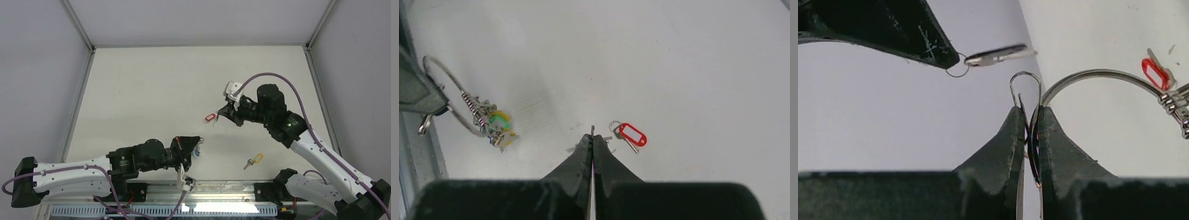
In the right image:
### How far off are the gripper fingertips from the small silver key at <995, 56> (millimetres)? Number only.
107

